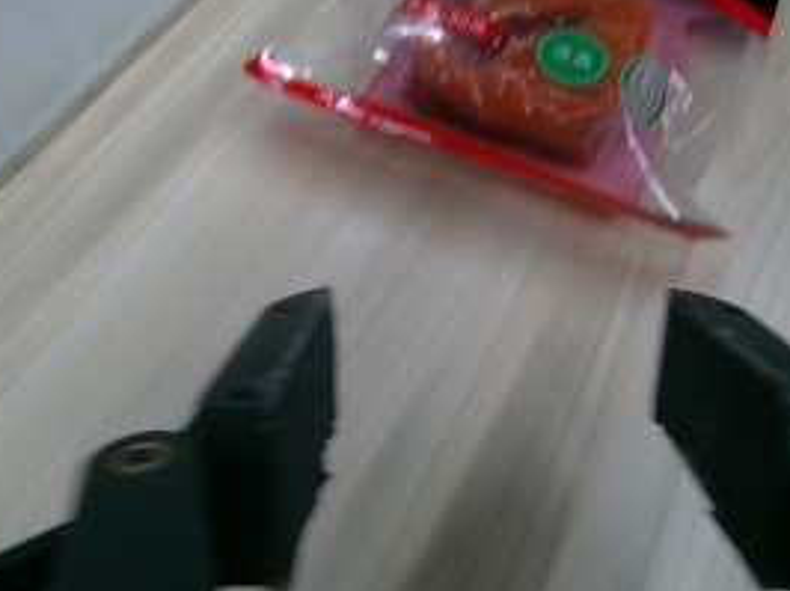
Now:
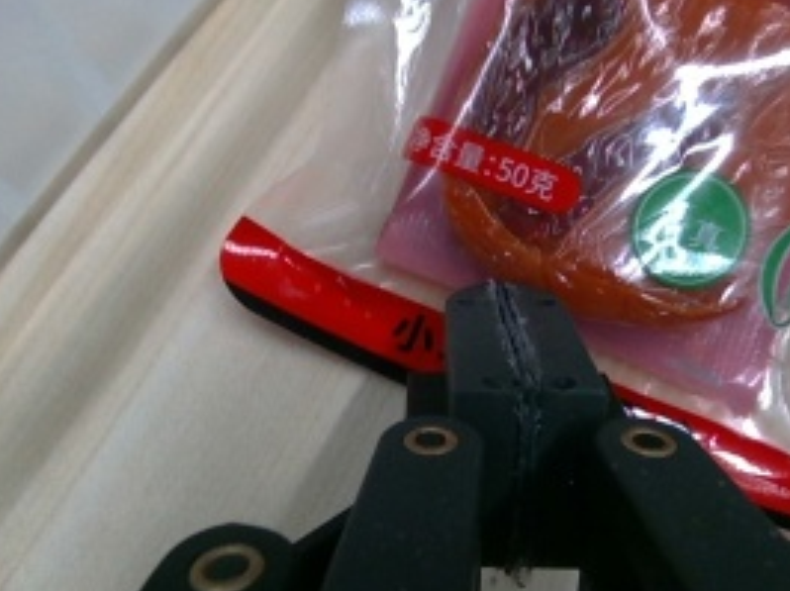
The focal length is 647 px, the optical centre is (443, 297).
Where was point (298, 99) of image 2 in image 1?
[299, 23]
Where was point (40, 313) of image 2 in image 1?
[100, 148]
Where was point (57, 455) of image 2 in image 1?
[109, 237]
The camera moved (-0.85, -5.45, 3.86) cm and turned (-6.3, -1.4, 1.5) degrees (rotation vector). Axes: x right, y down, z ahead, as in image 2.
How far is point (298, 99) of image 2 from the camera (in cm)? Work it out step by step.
In image 1: (299, 23)
Lens distortion: small
With the camera's turn undone = (299, 23) rotated by (6.3, 1.4, -1.5) degrees = (300, -60)
Shift in y = -60 - 99 = -159 px
Pixels from centre = -60 - 297 = -357 px
Depth = (focal length * move down - pixels from centre * move ahead) / shift = (647 * (-5.45) - (-357) * 3.86) / (-159) = (-3526.15 - (-1378.02)) / (-159) = -2148.13 / (-159) = 13.5 cm
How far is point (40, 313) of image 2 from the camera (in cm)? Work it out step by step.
In image 1: (100, 148)
Lens distortion: small
With the camera's turn undone = (100, 148) rotated by (6.3, 1.4, -1.5) degrees = (105, 82)
Shift in y = 82 - 313 = -231 px
Pixels from centre = 82 - 297 = -215 px
Depth = (focal length * move down - pixels from centre * move ahead) / shift = (647 * (-5.45) - (-215) * 3.86) / (-231) = (-3526.15 - (-829.9)) / (-231) = -2696.25 / (-231) = 11.7 cm
